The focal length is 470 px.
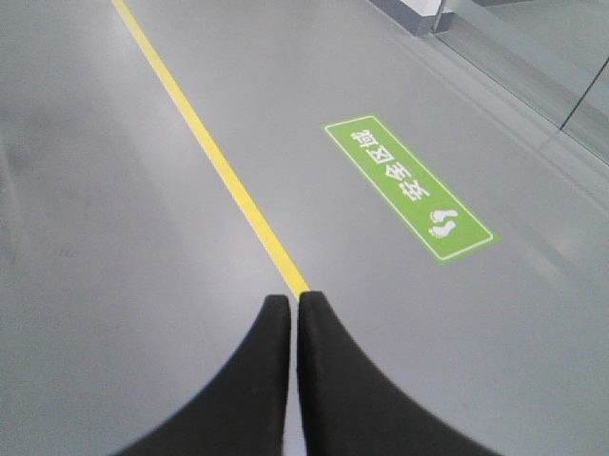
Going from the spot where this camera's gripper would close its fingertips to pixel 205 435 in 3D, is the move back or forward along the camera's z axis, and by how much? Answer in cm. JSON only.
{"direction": "back", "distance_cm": 5.8}

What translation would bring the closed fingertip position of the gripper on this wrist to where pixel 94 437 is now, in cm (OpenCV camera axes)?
(-42.8, 46.4, 89.3)

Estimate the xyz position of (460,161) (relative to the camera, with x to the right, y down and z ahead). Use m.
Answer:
(0.663, -0.187, 1.885)

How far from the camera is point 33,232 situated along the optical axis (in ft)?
4.449

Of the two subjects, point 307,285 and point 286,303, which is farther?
point 307,285

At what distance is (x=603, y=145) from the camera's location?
6.676ft

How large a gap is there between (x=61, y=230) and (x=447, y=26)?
2.252 metres

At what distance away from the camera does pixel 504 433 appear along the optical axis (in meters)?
1.145

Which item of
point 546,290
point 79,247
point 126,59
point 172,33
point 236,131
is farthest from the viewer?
point 172,33

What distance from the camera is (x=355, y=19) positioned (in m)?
2.659

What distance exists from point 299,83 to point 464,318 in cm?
124.6

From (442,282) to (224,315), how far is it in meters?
0.667

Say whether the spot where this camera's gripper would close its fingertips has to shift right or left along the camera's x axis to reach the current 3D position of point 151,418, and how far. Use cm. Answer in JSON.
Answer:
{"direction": "left", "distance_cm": 31.8}

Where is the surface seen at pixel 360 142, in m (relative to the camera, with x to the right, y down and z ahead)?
(0.264, -0.263, 1.876)

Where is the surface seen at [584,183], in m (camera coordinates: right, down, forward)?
(1.173, -0.097, 1.912)

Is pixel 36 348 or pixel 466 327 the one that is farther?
pixel 466 327

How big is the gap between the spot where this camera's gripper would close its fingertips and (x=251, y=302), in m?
1.200

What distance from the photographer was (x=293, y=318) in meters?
0.106

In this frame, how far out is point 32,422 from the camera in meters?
1.018

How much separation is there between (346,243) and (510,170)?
0.850 meters

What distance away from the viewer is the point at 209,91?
196.1 cm

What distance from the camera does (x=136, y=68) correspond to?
199.7 cm

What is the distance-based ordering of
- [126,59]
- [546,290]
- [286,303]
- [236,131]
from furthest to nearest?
[126,59] → [236,131] → [546,290] → [286,303]

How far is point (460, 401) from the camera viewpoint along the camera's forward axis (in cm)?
118.5

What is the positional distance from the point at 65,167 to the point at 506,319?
1453 millimetres

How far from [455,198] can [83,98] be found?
4.758 feet
